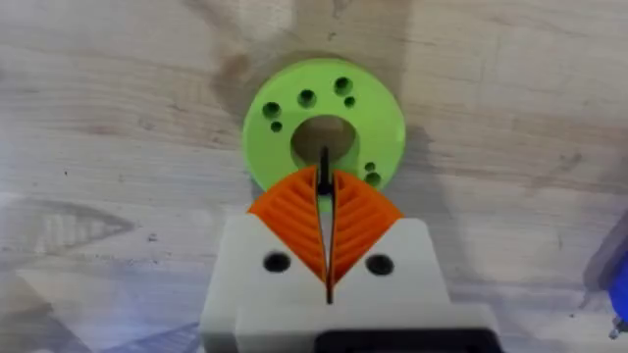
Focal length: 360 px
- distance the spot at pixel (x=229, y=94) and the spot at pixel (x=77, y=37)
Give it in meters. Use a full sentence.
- distance from the spot at pixel (x=229, y=94) to the spot at pixel (x=77, y=37) is roughly 0.08 meters
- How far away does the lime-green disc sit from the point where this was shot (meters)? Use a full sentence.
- The image puts the lime-green disc at a depth of 0.21 meters.
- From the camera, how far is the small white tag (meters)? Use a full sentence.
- The camera can't see the small white tag from here.
